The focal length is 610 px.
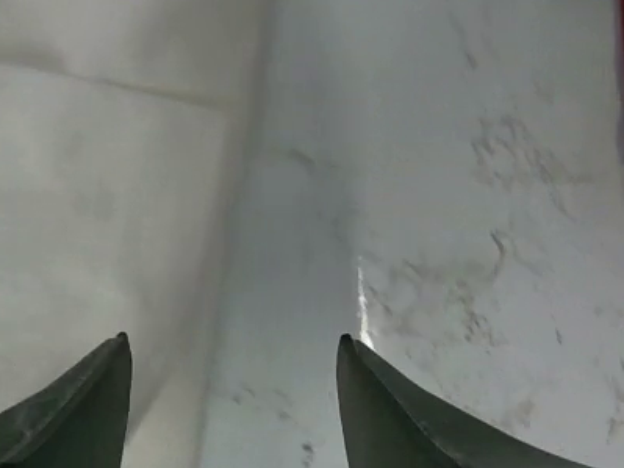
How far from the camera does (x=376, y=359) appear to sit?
128mm

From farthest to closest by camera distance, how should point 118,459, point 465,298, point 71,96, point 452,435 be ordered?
1. point 465,298
2. point 71,96
3. point 118,459
4. point 452,435

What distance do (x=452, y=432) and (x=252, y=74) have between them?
0.342ft

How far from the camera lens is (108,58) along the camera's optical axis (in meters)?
0.154

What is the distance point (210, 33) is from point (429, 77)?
2.24 inches

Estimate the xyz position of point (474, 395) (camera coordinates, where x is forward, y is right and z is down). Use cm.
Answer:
(18.1, 4.7, 4.7)

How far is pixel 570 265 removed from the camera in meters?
0.176

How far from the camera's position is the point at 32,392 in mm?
167

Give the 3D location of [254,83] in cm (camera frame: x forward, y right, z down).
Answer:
(15.9, -1.5, -3.8)

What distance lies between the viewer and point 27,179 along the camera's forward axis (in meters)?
0.157

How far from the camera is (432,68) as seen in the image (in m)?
0.163

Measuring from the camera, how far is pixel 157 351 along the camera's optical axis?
169mm

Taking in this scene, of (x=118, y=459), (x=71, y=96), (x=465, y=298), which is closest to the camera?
(x=118, y=459)

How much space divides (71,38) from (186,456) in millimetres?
121

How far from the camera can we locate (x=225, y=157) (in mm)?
161

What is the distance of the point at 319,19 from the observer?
15.8 cm

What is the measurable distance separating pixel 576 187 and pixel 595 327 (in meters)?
0.041

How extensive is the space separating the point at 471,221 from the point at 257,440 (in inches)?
3.43

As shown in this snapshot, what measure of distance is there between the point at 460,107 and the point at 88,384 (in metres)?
0.115

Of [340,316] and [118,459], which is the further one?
[340,316]

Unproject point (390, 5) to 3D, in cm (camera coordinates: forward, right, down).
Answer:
(15.9, 1.9, -5.7)

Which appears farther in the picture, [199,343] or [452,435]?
[199,343]

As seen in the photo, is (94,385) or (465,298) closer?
(94,385)
